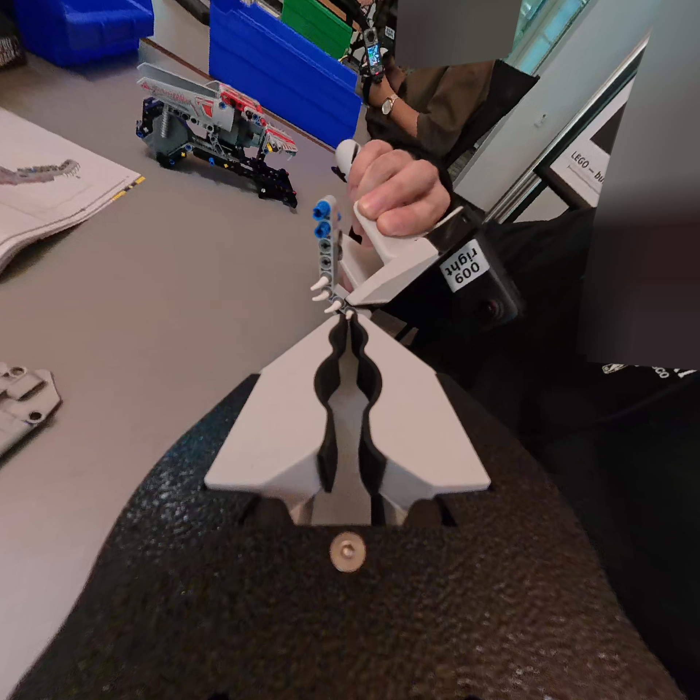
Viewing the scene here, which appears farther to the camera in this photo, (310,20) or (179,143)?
(310,20)

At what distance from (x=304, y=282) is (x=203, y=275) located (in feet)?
0.35

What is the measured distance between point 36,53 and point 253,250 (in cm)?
35.0

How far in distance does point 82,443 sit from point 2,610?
0.07 metres

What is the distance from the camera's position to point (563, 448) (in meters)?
0.23

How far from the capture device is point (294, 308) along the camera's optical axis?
1.025 feet

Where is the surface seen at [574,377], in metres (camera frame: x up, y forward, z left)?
(-0.024, 0.254, -0.194)

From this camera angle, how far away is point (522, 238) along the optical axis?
1.228 ft

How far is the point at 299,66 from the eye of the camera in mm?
529

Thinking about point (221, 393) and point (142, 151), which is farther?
point (142, 151)

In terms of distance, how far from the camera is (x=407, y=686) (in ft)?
0.12

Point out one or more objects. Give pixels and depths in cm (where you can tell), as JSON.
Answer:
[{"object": "partly built lego model", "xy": [216, 128], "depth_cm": 33.1}, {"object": "person", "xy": [416, 106], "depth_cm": 98.9}, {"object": "open instruction booklet", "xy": [45, 189], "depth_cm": 25.1}, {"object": "grey lego beam", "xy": [326, 252], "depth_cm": 13.7}, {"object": "lowest white tooth", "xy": [350, 312]}]

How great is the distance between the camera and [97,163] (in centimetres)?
29.6

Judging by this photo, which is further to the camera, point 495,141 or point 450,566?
point 495,141

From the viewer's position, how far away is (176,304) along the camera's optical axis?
0.820 feet

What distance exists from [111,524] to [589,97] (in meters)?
4.54

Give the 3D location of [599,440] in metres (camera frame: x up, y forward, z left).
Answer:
(-0.067, 0.219, -0.186)

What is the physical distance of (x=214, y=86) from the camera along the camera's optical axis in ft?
1.06
